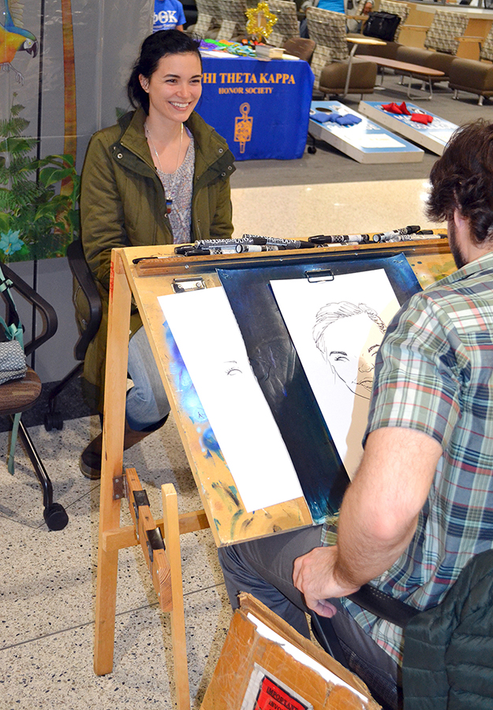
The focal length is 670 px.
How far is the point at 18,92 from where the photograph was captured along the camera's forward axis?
2.18 metres

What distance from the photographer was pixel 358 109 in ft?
27.1

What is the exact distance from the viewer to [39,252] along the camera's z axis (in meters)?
2.43

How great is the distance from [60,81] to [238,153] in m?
3.81

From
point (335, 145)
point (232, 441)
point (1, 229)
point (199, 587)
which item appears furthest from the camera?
point (335, 145)

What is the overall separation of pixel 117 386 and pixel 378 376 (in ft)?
2.48

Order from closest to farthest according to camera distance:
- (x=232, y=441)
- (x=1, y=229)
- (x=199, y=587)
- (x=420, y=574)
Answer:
1. (x=420, y=574)
2. (x=232, y=441)
3. (x=199, y=587)
4. (x=1, y=229)

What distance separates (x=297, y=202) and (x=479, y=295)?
4.32 m

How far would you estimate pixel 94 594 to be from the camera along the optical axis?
185cm

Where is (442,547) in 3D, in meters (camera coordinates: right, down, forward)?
(0.28, 0.28, 0.97)

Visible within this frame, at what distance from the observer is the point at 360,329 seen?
1524mm

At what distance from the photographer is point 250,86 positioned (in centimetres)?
551

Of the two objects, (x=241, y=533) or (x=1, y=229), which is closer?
(x=241, y=533)

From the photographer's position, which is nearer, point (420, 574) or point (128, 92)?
point (420, 574)

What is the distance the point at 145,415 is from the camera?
2.02 m

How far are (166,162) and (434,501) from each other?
1549 mm

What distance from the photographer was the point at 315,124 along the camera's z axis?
6.86 m

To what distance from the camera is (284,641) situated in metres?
1.04

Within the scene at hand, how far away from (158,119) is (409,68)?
306 inches

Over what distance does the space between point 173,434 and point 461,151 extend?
1.79 m

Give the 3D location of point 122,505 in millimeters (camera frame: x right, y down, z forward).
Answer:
(-406, 492, 2205)

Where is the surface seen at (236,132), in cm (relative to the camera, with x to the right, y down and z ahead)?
(-9, -190, 574)

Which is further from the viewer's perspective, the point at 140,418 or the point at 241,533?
the point at 140,418
